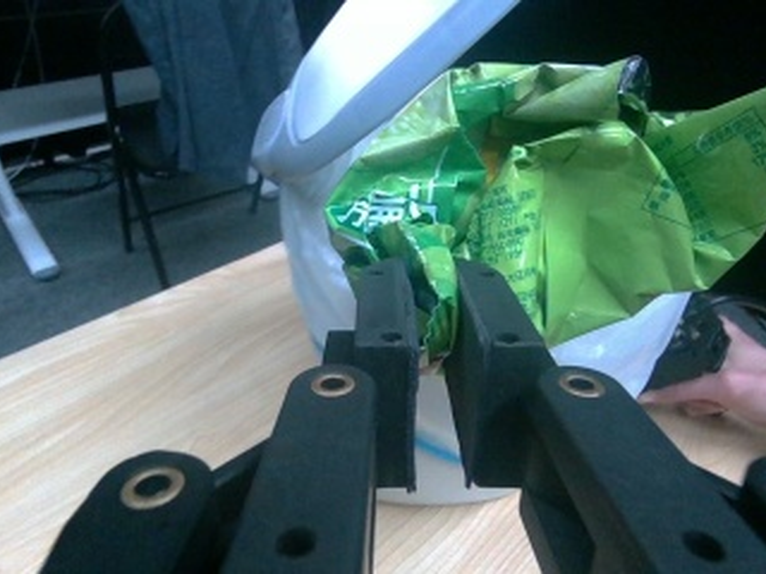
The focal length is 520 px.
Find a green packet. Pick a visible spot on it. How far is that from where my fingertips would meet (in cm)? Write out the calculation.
Where the fingertips would meet: at (422, 321), depth ≈ 11.4 cm
Green packet: at (527, 173), depth ≈ 12.1 cm
Forward = object depth - fingertip depth = 12.1 - 11.4 = 0.7 cm
Right of the fingertips ≈ 2.5 cm
Down from the fingertips ≈ -3.4 cm
Total distance = sqrt(forward^2 + right^2 + down^2) = sqrt(0.7^2 + 2.5^2 + (-3.4)^2) = 4.3 cm
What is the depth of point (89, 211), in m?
1.762
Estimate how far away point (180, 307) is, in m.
0.533
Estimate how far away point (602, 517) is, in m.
0.055
